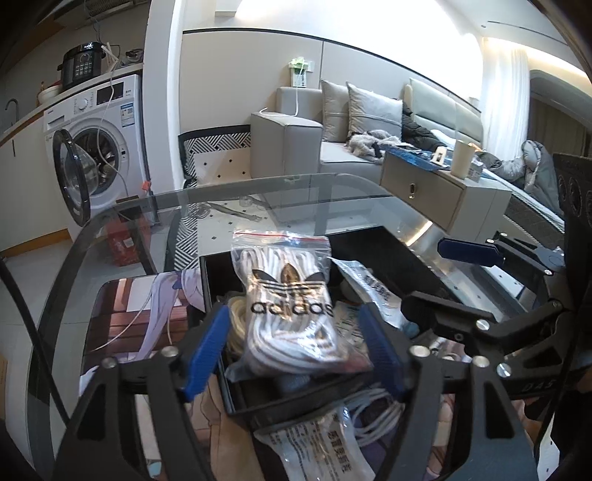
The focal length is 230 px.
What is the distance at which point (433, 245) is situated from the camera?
0.34 metres

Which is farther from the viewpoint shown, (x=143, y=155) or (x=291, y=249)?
(x=143, y=155)

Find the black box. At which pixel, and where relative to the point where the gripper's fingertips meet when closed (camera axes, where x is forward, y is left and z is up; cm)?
[392, 255], offset (7.7, -9.6, 2.6)

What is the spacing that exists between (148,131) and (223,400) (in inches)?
45.88

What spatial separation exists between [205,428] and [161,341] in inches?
3.63

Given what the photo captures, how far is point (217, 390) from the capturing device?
0.478 feet

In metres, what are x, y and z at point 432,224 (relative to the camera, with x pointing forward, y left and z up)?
(0.397, -0.278, 0.043)

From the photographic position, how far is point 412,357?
0.07 m

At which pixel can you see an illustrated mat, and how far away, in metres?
[125, 319], 0.181 metres

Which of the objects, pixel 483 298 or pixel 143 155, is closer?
pixel 483 298

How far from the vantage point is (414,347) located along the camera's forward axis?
0.227 ft

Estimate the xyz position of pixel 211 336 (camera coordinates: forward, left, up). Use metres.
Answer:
(0.082, 0.034, -0.036)

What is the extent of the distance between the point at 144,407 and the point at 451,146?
87.07 inches

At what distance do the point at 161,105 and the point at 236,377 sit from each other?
1.15 metres

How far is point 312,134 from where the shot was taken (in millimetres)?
904

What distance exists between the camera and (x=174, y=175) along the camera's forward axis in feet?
3.39

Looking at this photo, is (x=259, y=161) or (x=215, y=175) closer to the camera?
(x=259, y=161)

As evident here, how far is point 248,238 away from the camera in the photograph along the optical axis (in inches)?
6.70

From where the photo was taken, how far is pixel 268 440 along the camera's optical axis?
0.361ft
